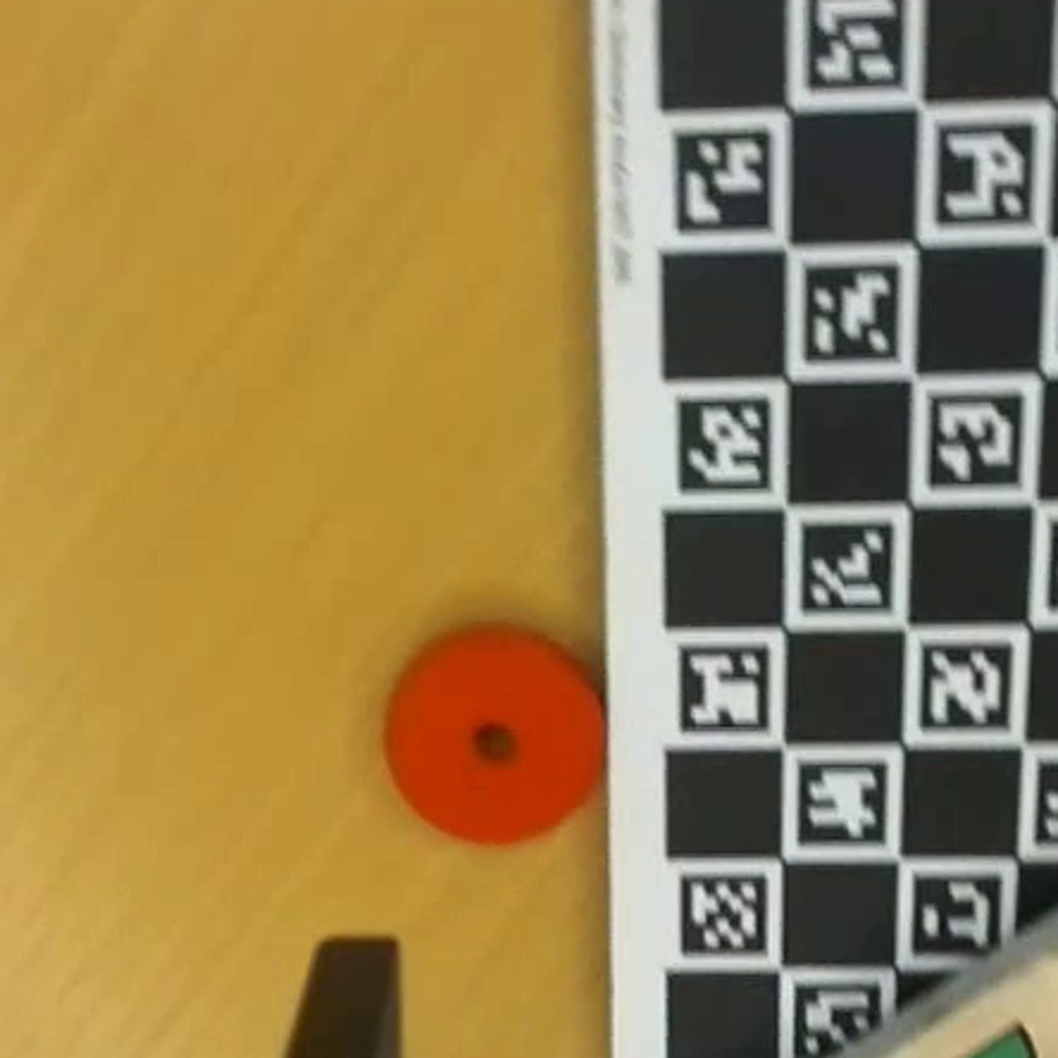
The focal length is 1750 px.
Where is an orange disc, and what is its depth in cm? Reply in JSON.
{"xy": [492, 699], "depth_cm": 29.1}
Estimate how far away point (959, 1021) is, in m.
0.291
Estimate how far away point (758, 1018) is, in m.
0.309
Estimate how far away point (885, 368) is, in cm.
27.8
